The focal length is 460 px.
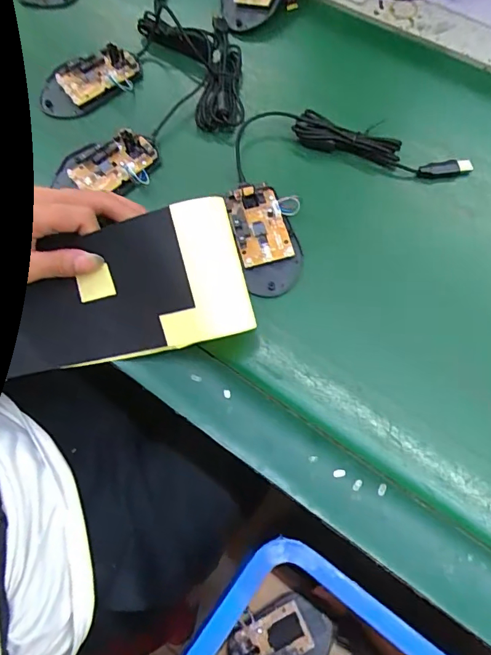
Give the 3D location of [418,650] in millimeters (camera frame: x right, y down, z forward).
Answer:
(131, 244, 350)

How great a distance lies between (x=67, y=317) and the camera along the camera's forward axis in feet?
1.276

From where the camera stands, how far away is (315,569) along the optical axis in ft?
1.228

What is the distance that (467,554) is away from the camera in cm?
31.8

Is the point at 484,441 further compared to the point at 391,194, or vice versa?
the point at 484,441

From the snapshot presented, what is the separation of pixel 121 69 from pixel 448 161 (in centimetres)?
34.5

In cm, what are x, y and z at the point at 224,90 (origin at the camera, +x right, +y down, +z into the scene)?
(-2.2, -24.2, 47.3)

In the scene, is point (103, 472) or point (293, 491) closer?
point (293, 491)

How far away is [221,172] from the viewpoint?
447 millimetres

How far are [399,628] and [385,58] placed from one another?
1.738ft

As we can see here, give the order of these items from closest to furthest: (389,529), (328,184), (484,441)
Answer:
(389,529) < (328,184) < (484,441)

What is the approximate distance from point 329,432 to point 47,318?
0.825ft

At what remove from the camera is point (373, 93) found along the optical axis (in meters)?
0.480

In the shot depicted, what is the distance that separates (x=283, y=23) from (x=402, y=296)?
34.1 cm

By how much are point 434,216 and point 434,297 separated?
0.136 meters

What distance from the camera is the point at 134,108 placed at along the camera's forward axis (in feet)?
1.592

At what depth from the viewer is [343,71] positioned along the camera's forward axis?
0.490 meters

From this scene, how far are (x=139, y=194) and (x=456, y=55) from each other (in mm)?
350

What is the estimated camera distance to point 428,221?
18.16 inches

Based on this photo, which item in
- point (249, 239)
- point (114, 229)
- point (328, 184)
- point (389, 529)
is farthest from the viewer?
point (328, 184)

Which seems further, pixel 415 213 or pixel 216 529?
pixel 216 529

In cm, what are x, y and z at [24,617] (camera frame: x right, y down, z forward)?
(-18.5, 24.2, 38.8)

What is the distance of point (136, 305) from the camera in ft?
1.201
